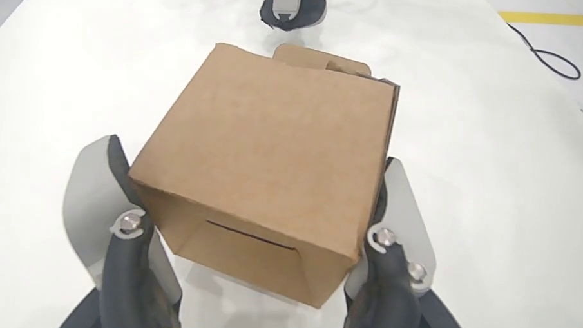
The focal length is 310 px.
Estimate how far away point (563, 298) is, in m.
0.17
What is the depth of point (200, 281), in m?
0.18
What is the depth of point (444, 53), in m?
0.31
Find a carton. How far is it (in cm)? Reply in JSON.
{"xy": [264, 158], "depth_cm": 10.3}
